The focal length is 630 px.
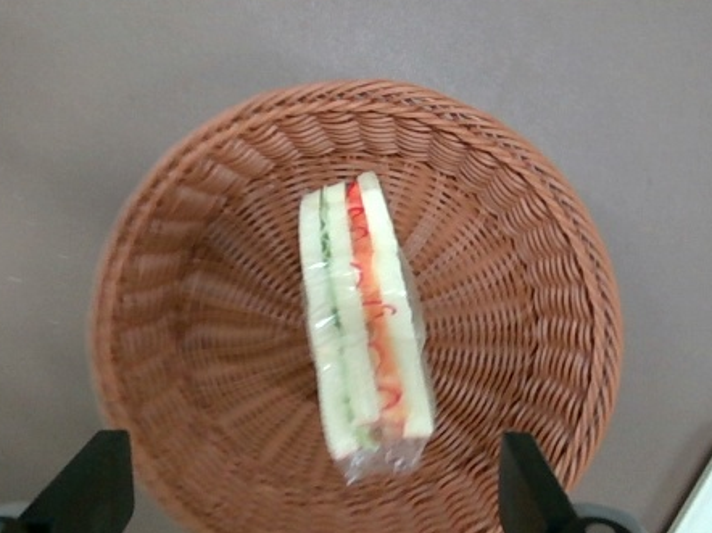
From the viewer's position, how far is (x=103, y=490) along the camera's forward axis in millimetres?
136

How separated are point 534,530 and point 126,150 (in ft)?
1.127

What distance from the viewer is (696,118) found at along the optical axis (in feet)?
1.219

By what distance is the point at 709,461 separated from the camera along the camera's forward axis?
1.348 feet

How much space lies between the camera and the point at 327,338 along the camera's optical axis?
29.8cm

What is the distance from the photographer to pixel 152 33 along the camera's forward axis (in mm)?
373

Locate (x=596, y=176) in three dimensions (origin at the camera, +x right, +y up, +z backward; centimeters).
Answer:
(14.8, 5.6, -38.0)

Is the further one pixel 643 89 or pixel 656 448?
pixel 656 448

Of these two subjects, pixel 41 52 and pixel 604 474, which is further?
pixel 604 474

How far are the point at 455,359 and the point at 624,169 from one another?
0.157 metres

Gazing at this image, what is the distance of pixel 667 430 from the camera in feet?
1.339

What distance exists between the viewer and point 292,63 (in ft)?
1.227

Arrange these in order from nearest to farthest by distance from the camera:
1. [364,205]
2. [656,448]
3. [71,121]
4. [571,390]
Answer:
1. [364,205]
2. [571,390]
3. [71,121]
4. [656,448]

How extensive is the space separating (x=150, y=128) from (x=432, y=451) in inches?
10.57

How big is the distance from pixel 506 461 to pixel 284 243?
10.10 inches

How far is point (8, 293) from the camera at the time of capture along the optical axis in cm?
40.5

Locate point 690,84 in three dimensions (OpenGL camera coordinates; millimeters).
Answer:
(202, 110, -368)
